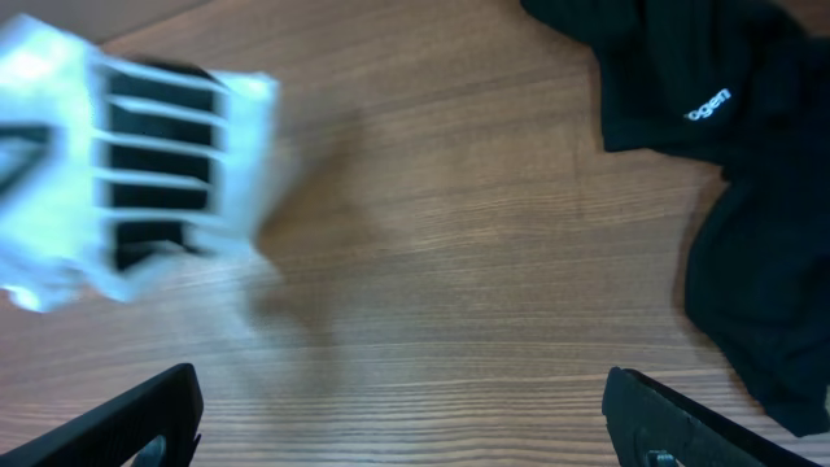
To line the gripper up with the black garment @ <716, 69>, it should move two hundred fourteen millimetres to the right and fifty-four millimetres up.
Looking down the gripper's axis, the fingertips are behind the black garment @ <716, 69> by two hundred forty-five millimetres.
